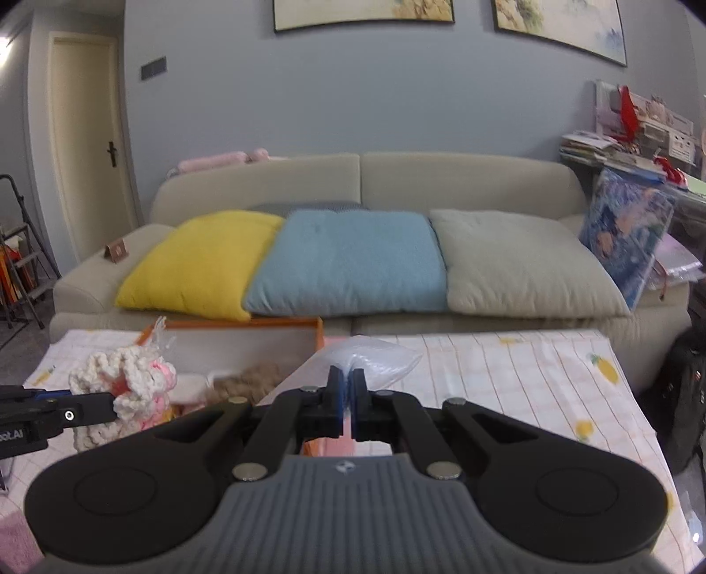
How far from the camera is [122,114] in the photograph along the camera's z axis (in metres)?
2.081

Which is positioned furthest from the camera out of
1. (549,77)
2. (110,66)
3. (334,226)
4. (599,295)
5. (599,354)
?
(110,66)

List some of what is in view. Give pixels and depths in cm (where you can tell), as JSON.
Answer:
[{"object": "crumpled clear plastic bag", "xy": [379, 358]}, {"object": "lemon-print checked tablecloth", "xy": [507, 379], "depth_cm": 47.6}, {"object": "beige sofa", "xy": [463, 176], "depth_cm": 115.6}]

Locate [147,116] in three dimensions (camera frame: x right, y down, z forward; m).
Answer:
(-1.022, -0.927, 1.267)

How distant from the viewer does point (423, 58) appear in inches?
42.98

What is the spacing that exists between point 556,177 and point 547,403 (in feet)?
3.617

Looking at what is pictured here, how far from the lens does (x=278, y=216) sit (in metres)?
0.994

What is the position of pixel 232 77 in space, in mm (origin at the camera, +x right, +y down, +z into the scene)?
(-519, -989, 1179)

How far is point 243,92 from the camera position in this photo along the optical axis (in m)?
1.214

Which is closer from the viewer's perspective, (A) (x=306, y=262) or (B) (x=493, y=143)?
(A) (x=306, y=262)

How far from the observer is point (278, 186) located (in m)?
1.239

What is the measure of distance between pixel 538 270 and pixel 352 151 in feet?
3.275

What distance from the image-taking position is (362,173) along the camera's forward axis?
47.35 inches

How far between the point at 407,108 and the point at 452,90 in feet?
0.709

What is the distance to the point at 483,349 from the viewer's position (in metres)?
0.533

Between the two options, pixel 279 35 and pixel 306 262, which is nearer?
pixel 306 262

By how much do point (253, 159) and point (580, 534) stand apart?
1.525 metres

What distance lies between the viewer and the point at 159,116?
1269mm
